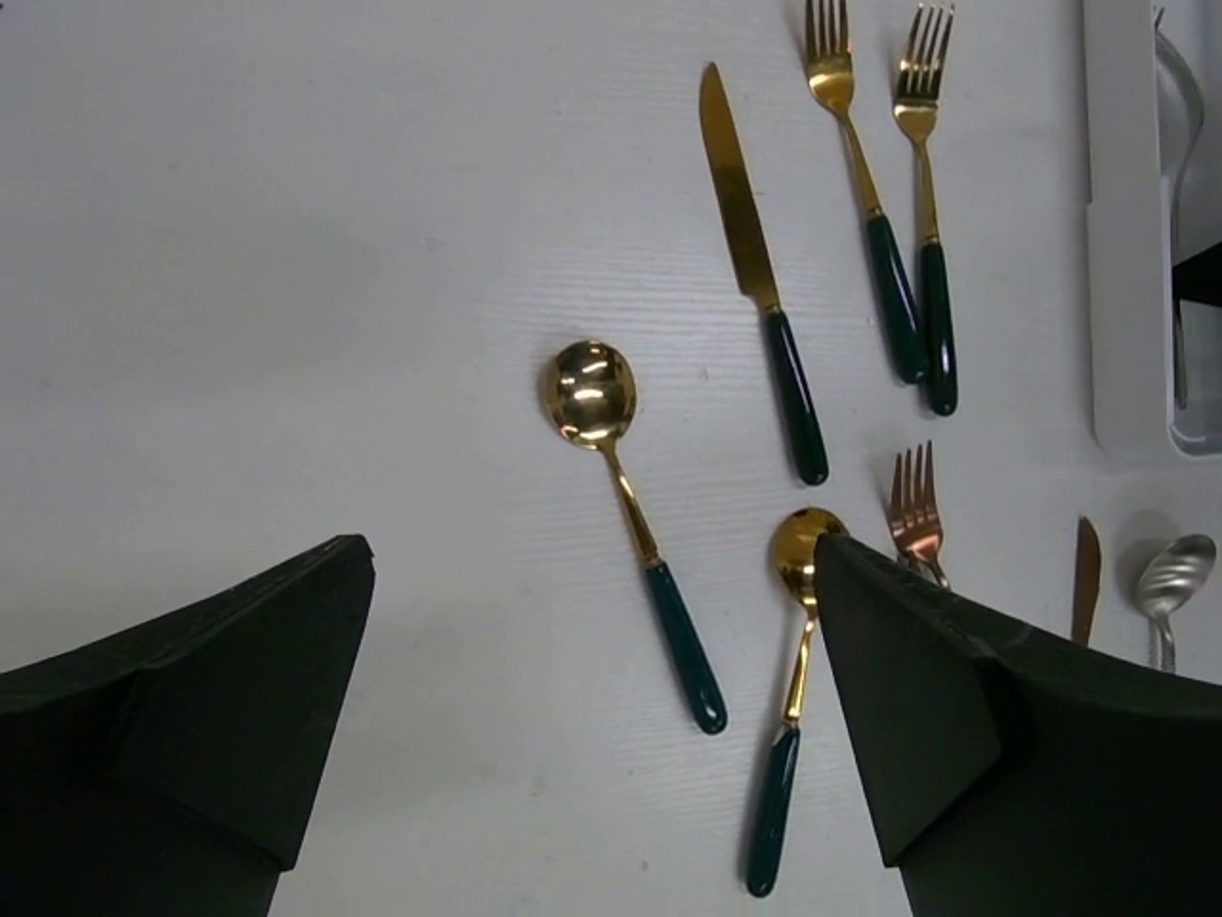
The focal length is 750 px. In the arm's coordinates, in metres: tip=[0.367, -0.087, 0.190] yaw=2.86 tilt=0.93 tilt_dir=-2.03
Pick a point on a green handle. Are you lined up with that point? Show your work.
Green handle: at (902, 323)
Going straight down, the gripper lands at: (509, 516)
Error right in the picture ~ 0.185 m
Error up in the picture ~ 0.088 m
Picture right, in the arm's axes = (cos(yaw), sin(yaw)) = (cos(2.86), sin(2.86)) = (-0.961, 0.278)
Picture up, in the arm's axes = (-sin(yaw), cos(yaw)) = (-0.278, -0.961)
Move = error right * picture right + error up * picture up = 0.185 * (-0.961, 0.278) + 0.088 * (-0.278, -0.961) = (-0.202, -0.033) m
Goal = tip + move = (0.367, -0.087) + (-0.202, -0.033) = (0.165, -0.120) m
Distance to move = sqrt((-0.202)**2 + (-0.033)**2) = 0.205 m
Lined up (within 0.02 m)? 0.205 >= 0.02, so no
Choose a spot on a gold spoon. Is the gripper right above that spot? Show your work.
Gold spoon: at (587, 381)
Going straight down, the gripper lands at: (509, 516)
Error right in the picture ~ 0.031 m
Error up in the picture ~ 0.057 m
Picture right, in the arm's axes = (cos(yaw), sin(yaw)) = (cos(2.86), sin(2.86)) = (-0.961, 0.278)
Picture up, in the arm's axes = (-sin(yaw), cos(yaw)) = (-0.278, -0.961)
Move = error right * picture right + error up * picture up = 0.031 * (-0.961, 0.278) + 0.057 * (-0.278, -0.961) = (-0.046, -0.046) m
Goal = tip + move = (0.367, -0.087) + (-0.046, -0.046) = (0.321, -0.133) m
Distance to move = sqrt((-0.046)**2 + (-0.046)**2) = 0.065 m
Lined up (within 0.02 m)? 0.065 >= 0.02, so no
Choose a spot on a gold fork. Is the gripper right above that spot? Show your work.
Gold fork: at (829, 56)
Going straight down, the gripper lands at: (509, 516)
Error right in the picture ~ 0.148 m
Error up in the picture ~ 0.211 m
Picture right, in the arm's axes = (cos(yaw), sin(yaw)) = (cos(2.86), sin(2.86)) = (-0.961, 0.278)
Picture up, in the arm's axes = (-sin(yaw), cos(yaw)) = (-0.278, -0.961)
Move = error right * picture right + error up * picture up = 0.148 * (-0.961, 0.278) + 0.211 * (-0.278, -0.961) = (-0.201, -0.162) m
Goal = tip + move = (0.367, -0.087) + (-0.201, -0.162) = (0.166, -0.249) m
Distance to move = sqrt((-0.201)**2 + (-0.162)**2) = 0.258 m
Lined up (within 0.02 m)? 0.258 >= 0.02, so no
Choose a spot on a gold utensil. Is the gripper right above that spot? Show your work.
Gold utensil: at (745, 234)
Going straight down, the gripper lands at: (509, 516)
Error right in the picture ~ 0.108 m
Error up in the picture ~ 0.127 m
Picture right, in the arm's axes = (cos(yaw), sin(yaw)) = (cos(2.86), sin(2.86)) = (-0.961, 0.278)
Picture up, in the arm's axes = (-sin(yaw), cos(yaw)) = (-0.278, -0.961)
Move = error right * picture right + error up * picture up = 0.108 * (-0.961, 0.278) + 0.127 * (-0.278, -0.961) = (-0.139, -0.092) m
Goal = tip + move = (0.367, -0.087) + (-0.139, -0.092) = (0.228, -0.179) m
Distance to move = sqrt((-0.139)**2 + (-0.092)**2) = 0.167 m
Lined up (within 0.02 m)? 0.167 >= 0.02, so no
